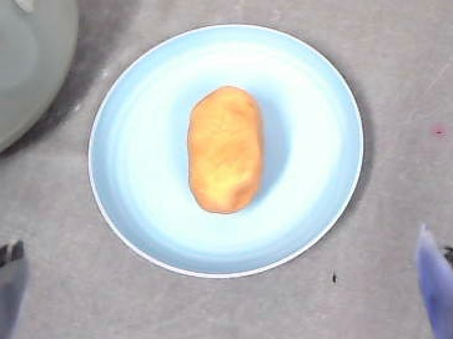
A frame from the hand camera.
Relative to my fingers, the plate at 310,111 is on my right.
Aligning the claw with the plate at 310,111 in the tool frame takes 6.4 centimeters to the right and 5.5 centimeters down.
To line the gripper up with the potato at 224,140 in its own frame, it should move 0.1 centimeters to the left and 5.6 centimeters down.
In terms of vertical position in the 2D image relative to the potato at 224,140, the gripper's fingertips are further down.
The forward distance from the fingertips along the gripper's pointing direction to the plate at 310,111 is 29.0 centimeters.
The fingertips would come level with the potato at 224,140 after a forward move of 23.0 centimeters.
